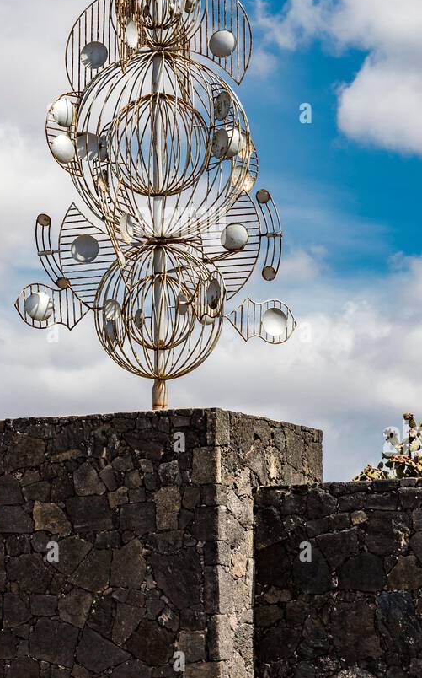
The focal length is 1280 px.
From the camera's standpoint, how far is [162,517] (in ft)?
38.4

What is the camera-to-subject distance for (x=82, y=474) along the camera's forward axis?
39.5 ft

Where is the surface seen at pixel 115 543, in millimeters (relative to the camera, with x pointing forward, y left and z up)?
(11857, 878, -1877)

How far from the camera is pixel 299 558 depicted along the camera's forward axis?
12.3 m

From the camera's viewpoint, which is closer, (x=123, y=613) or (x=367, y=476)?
(x=123, y=613)

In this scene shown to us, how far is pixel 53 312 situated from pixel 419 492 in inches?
196

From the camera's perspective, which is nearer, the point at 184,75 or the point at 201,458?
the point at 201,458

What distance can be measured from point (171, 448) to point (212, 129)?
14.1 ft

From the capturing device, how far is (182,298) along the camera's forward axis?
46.9 feet

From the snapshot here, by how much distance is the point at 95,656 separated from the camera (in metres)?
11.9

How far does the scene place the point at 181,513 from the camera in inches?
459

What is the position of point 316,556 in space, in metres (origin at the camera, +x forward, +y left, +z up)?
(12.20, -0.99, -2.04)

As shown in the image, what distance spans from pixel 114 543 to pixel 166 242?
12.9 ft

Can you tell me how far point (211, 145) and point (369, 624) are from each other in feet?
18.3

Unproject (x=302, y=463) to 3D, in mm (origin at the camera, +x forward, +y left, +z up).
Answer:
(13550, -965, -1303)

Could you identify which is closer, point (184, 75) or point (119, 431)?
point (119, 431)

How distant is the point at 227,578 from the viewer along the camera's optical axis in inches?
459

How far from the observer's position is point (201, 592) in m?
11.5

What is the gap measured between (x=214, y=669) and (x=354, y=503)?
202 cm

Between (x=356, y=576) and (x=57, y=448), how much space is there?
3.04m

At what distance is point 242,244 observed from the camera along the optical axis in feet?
46.9
